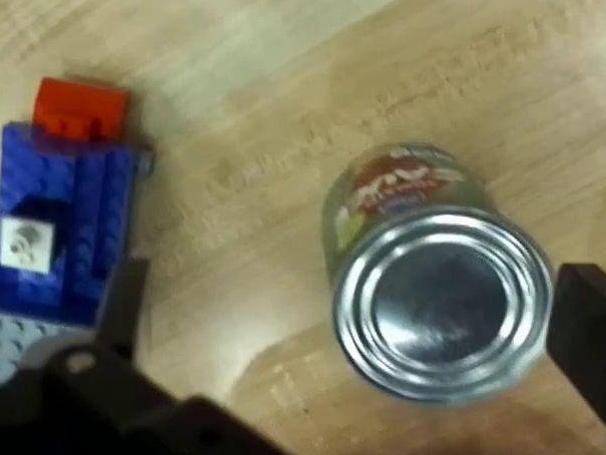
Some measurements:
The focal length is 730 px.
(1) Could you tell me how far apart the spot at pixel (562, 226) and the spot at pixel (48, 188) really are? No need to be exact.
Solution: approx 20 centimetres
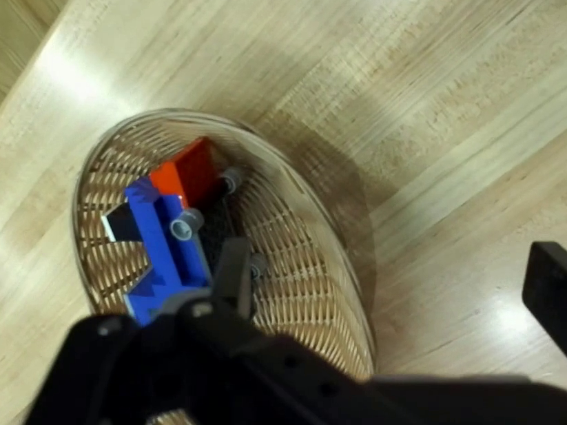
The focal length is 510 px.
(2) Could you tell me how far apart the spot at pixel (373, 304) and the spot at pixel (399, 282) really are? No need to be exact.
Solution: approx 2 centimetres
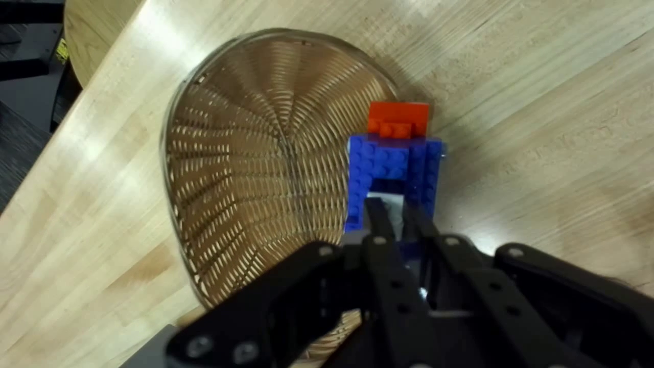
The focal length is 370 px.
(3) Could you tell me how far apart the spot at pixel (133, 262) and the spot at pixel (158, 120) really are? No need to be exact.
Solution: approx 19 centimetres
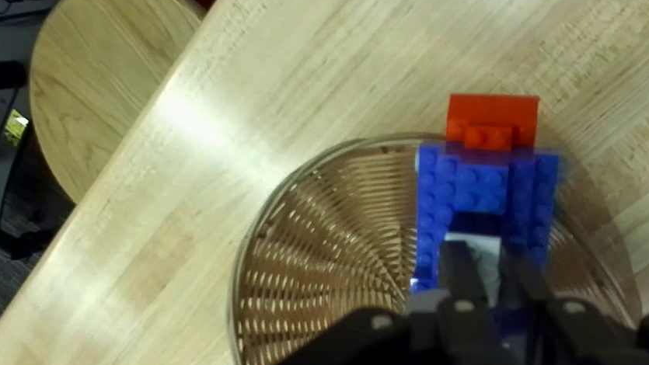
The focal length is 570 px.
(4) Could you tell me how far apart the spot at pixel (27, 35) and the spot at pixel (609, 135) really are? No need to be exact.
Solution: approx 150 centimetres
